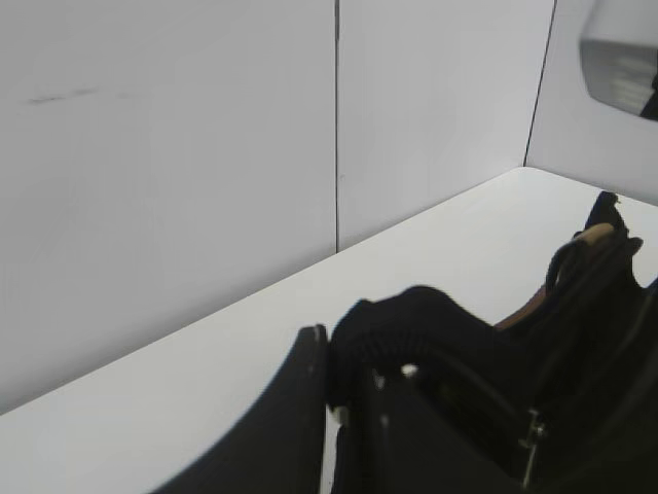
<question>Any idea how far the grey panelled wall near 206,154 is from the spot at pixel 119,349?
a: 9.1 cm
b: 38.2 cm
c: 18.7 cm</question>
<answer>c: 18.7 cm</answer>
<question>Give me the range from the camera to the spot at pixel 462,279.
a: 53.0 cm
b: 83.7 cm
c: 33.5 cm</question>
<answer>a: 53.0 cm</answer>
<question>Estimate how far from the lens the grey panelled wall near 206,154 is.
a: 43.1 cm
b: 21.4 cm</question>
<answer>a: 43.1 cm</answer>
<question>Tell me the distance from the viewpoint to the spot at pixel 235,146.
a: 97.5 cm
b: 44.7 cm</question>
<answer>b: 44.7 cm</answer>
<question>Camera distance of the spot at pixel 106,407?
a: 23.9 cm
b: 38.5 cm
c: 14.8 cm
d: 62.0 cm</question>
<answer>b: 38.5 cm</answer>
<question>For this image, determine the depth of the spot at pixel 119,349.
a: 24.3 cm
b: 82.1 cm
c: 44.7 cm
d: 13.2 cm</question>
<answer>c: 44.7 cm</answer>
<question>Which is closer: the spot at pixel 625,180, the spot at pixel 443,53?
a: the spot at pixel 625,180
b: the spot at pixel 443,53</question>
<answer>b: the spot at pixel 443,53</answer>
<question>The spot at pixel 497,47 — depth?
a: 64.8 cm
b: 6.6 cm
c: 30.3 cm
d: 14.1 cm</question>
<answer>a: 64.8 cm</answer>
